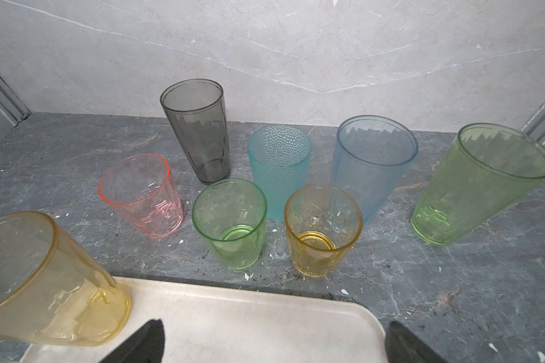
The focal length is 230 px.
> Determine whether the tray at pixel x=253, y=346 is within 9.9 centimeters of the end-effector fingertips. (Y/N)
N
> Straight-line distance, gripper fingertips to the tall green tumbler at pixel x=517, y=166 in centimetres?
31.3 centimeters
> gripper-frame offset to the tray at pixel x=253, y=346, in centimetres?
left by 2.7 centimeters, down by 15.5 centimeters, forward by 9.3 centimeters
